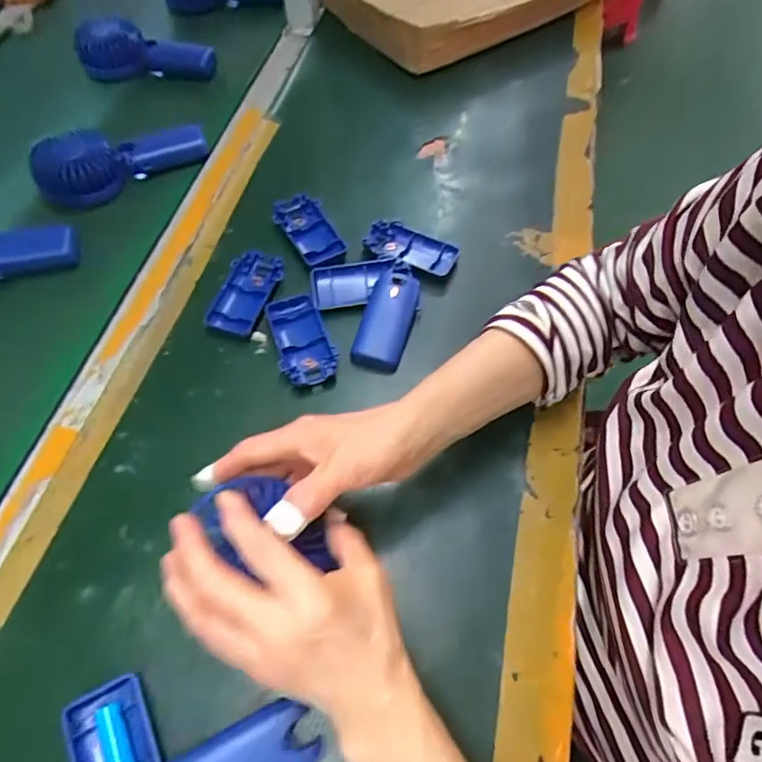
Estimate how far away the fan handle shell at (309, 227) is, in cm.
53.8
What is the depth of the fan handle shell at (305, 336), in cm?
46.7
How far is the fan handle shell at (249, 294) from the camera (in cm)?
49.1
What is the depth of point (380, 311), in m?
0.47
